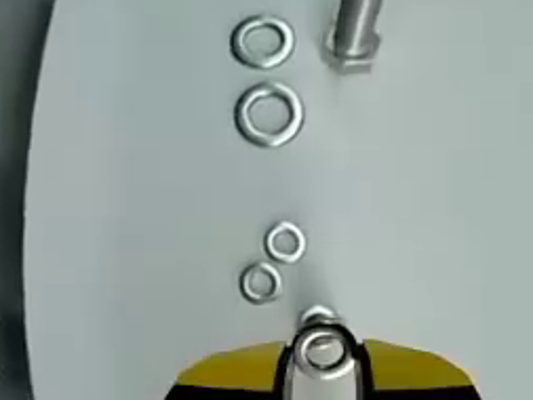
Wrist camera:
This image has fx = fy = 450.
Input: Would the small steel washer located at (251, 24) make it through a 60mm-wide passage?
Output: yes
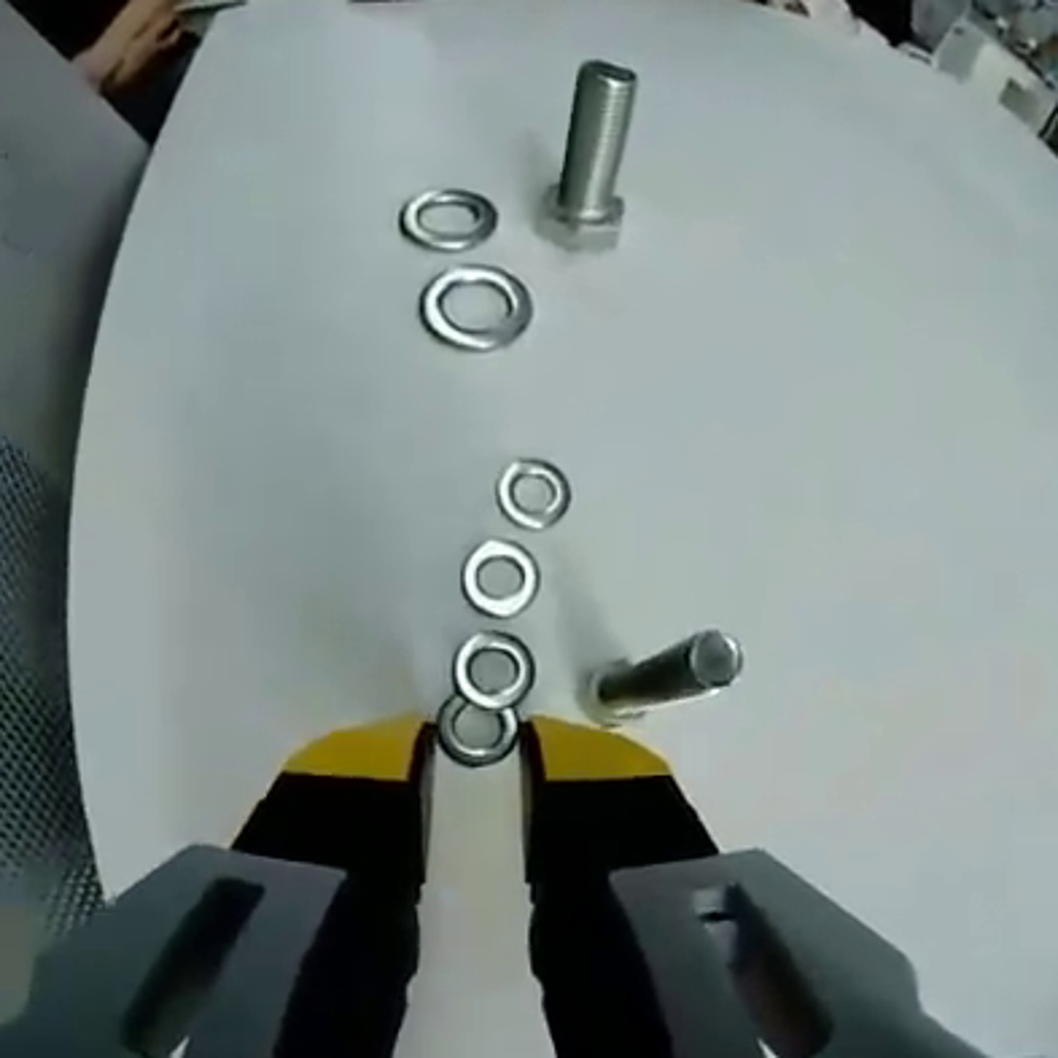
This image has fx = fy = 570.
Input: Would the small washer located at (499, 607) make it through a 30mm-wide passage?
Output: yes
